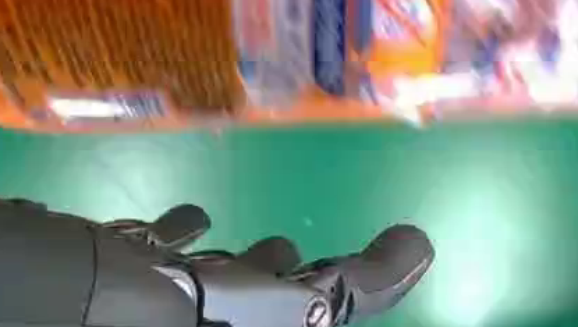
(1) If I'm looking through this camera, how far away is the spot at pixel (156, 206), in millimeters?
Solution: 361 mm
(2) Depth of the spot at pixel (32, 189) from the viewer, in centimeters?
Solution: 35.4 cm
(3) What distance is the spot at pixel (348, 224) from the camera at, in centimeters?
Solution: 35.9 cm
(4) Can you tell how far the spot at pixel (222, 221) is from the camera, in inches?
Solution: 14.5 in
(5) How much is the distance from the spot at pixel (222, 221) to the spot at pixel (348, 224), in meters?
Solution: 0.076 m
